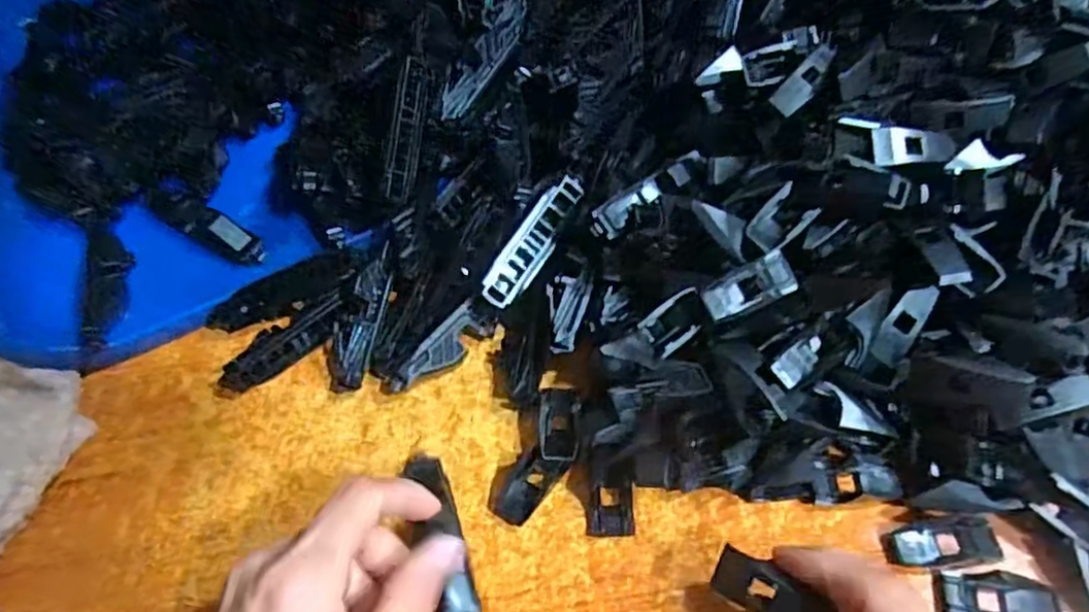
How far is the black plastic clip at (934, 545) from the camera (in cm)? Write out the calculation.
Edges: (882, 548), (996, 538)
Actual span ~ 4.7 cm
Apparent span = sqrt((996 - 882)**2 + (548 - 538)**2) = 114 px
Focal length ~ 710 px
Depth = focal length * actual span / apparent span = 710 * 4.7 / 114 = 29.3 cm
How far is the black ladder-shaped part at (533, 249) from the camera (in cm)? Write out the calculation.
Edges: (578, 179), (489, 303)
Actual span ~ 7.7 cm
Apparent span = sqrt((578 - 489)**2 + (303 - 179)**2) = 153 px
Depth = focal length * actual span / apparent span = 710 * 7.7 / 153 = 35.7 cm
